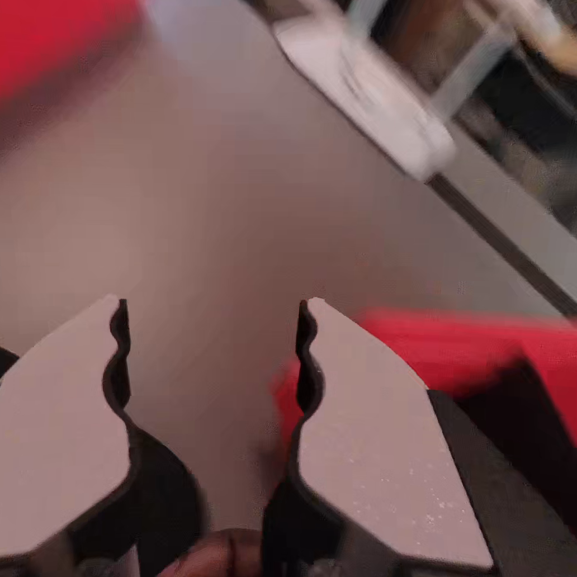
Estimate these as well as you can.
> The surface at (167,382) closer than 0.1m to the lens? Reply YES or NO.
NO
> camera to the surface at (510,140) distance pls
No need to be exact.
The camera is 300cm from the surface at (510,140).
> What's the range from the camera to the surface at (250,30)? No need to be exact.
54cm from the camera.
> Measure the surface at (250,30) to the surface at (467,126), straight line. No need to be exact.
Roughly 252cm.
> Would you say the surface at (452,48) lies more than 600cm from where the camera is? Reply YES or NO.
NO
